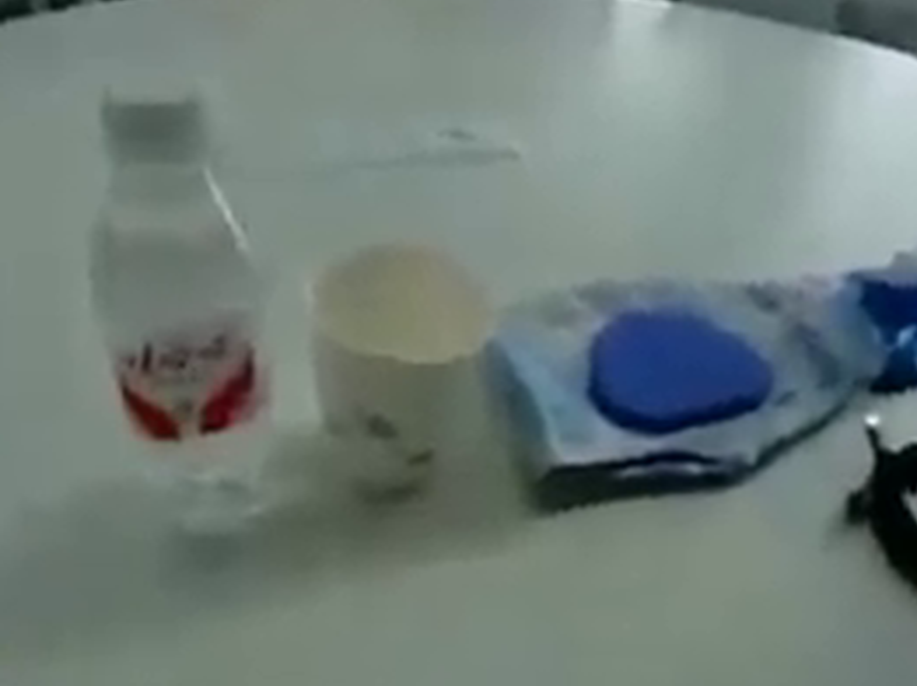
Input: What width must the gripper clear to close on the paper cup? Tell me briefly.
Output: Maybe 2.4 in.
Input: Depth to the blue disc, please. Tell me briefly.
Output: Estimated at 14.2 in.
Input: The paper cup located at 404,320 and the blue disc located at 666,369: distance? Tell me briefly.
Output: They're about 5.5 in apart.
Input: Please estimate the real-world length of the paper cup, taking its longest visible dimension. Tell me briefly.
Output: Probably 4.0 in.
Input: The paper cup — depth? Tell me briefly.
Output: 10.9 in.
